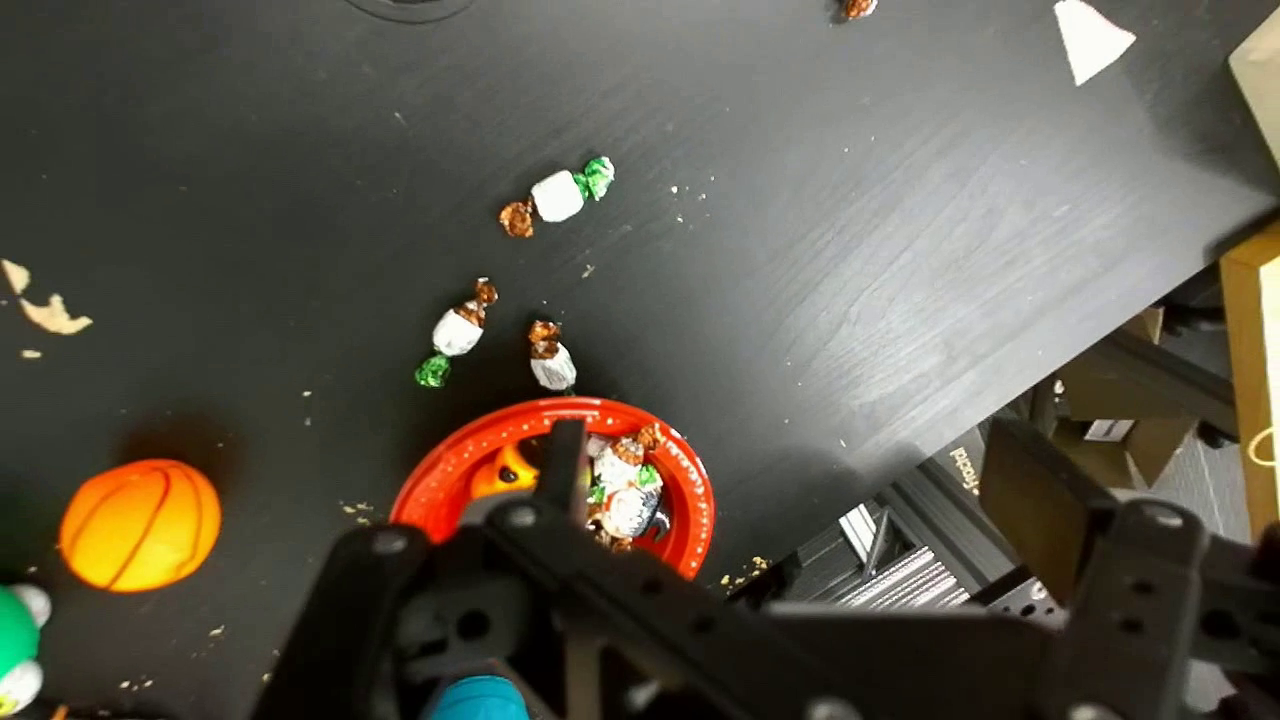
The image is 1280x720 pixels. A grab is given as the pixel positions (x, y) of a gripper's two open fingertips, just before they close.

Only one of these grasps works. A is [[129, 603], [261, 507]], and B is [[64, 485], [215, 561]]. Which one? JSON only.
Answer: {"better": "B", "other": "slips"}

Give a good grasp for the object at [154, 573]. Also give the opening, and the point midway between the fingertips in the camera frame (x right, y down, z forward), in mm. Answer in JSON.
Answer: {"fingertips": [[36, 501], [242, 546]], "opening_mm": 86, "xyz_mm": [-237, 77, 347]}

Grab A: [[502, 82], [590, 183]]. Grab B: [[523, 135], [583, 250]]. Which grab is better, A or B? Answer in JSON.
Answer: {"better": "B", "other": "finger_hits_object"}

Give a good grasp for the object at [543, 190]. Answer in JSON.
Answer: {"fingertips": [[549, 120], [582, 254]]}

